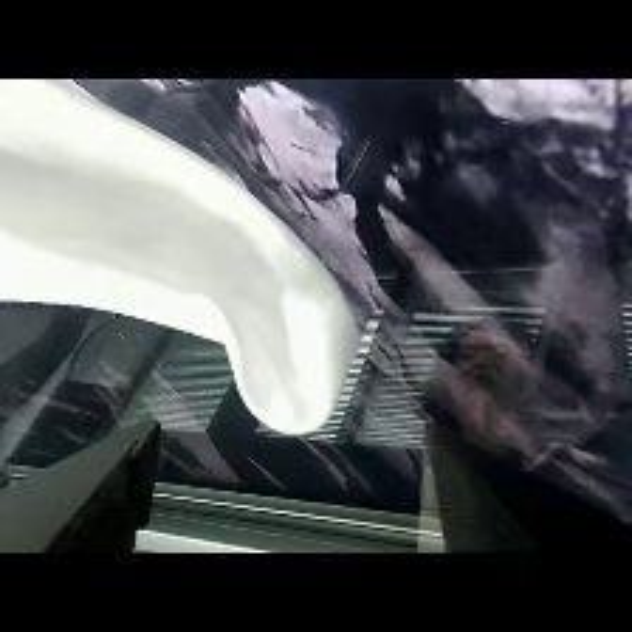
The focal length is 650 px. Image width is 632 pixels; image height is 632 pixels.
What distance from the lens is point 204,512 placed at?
0.348 m

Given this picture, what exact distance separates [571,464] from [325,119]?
142 millimetres

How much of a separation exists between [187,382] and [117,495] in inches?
5.31

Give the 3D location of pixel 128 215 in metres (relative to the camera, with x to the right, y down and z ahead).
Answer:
(-0.047, -0.044, 0.209)

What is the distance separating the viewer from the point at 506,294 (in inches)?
7.20

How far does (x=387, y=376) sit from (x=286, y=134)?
0.092 m

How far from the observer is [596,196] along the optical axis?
0.507ft

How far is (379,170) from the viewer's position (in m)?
0.171

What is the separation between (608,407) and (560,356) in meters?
0.024

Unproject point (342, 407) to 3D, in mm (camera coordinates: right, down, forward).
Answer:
(26, 22, 246)

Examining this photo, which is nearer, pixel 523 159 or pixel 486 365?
pixel 523 159

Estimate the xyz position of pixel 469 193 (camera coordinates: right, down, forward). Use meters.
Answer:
(0.050, -0.040, 0.166)

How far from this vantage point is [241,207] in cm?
19.4

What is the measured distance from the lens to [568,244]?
16.5 cm

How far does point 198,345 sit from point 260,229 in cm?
7.0

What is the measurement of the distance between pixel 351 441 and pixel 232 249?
9.9 centimetres

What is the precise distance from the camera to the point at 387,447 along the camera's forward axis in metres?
0.253

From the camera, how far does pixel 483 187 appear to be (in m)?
0.163

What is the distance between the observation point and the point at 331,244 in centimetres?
19.3
